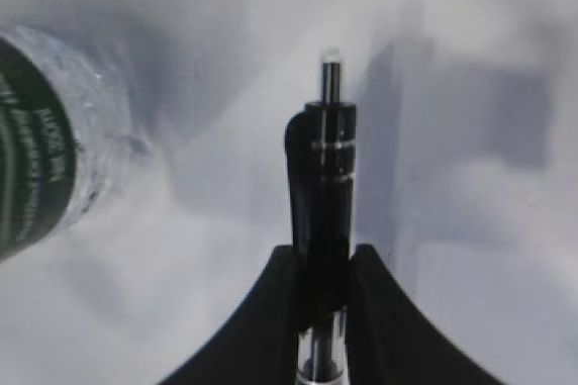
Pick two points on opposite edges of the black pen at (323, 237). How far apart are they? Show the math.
Actual size ≈ 1.3 cm
Edge pixels: (292, 237), (350, 237)
Size in the image = 350 - 292 = 58 px
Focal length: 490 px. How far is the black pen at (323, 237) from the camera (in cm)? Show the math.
Distance = focal length × actual size / size in the image = 490 × 1.3 / 58 = 11.0 cm
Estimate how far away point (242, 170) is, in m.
0.149
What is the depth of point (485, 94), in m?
0.133
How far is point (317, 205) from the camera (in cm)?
10.5
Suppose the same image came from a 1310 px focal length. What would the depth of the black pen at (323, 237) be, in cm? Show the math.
Distance = focal length × actual size / size in the image = 1310 × 1.3 / 58 = 29.4 cm
